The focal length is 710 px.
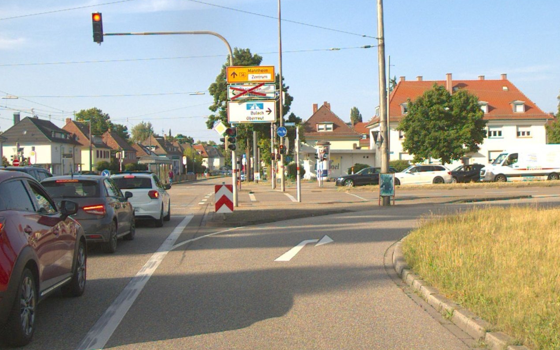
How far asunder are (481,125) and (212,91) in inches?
1149

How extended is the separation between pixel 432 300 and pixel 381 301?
1.99ft

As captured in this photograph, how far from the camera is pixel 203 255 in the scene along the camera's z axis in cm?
1319

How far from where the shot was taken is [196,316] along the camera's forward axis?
7647 millimetres

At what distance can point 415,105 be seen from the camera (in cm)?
7043

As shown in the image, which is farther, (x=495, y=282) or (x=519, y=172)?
(x=519, y=172)

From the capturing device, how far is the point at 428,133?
69730 mm

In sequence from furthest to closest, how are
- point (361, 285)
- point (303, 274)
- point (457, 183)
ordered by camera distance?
point (457, 183) > point (303, 274) > point (361, 285)

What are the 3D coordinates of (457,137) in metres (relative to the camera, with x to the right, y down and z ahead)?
(17.26, -3.46, 68.39)

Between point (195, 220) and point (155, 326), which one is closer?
point (155, 326)

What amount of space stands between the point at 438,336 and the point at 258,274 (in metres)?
4.58

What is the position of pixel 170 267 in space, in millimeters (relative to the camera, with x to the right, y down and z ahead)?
(-1751, 1416, 11573)

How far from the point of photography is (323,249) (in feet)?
46.1

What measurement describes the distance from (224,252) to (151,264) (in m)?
2.12

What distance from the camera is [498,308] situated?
6.95m

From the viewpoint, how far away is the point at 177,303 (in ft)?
27.5

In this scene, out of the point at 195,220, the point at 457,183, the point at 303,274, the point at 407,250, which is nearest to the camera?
the point at 303,274

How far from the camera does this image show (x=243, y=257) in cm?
1284

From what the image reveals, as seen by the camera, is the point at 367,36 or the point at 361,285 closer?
the point at 361,285

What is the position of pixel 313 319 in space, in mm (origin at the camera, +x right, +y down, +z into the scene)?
(353, 1430, 7407)

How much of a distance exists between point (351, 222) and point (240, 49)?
6072 centimetres

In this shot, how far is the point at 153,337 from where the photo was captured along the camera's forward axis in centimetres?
677

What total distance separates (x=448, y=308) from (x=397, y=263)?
3994 millimetres
